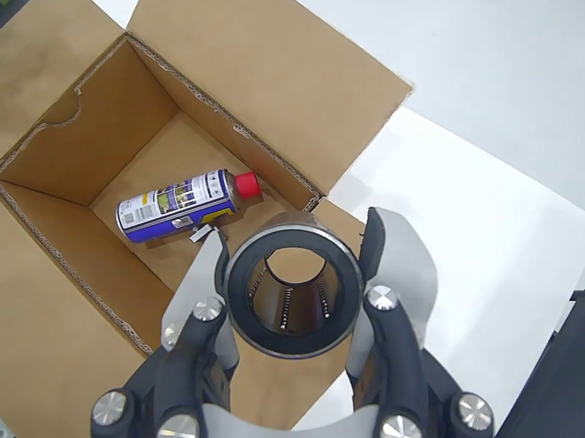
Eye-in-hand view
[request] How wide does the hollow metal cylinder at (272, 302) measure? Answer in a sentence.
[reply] It measures about 1.8 inches.
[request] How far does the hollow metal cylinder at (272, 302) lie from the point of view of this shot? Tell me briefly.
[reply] Around 4.7 inches.
